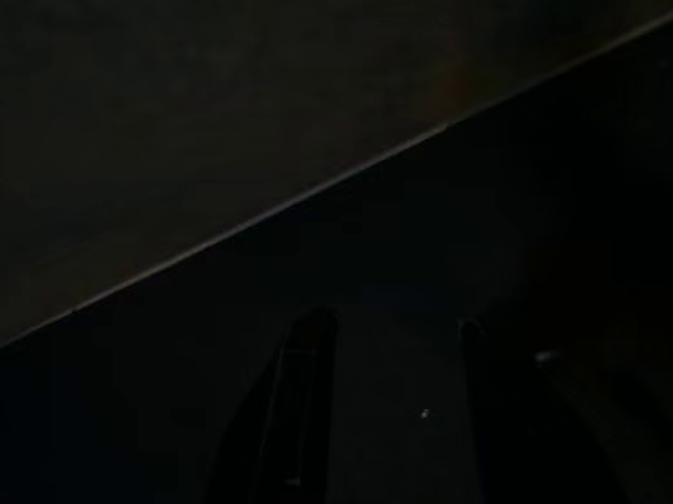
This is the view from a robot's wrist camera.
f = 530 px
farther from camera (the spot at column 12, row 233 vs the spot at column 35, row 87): The spot at column 12, row 233
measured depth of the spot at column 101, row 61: 0.245 m
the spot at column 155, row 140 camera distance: 0.339 m
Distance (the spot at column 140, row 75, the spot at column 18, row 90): 0.054 m
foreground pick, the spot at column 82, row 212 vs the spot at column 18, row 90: The spot at column 18, row 90
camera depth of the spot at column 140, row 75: 0.267 m
